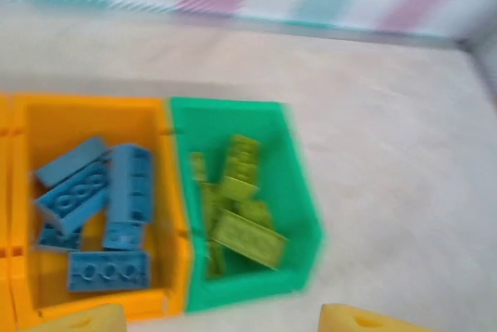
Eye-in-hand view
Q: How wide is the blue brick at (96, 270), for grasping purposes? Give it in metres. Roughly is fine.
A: 0.03
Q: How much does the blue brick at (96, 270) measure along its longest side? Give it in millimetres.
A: 64
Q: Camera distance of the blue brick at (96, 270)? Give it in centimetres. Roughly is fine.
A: 29
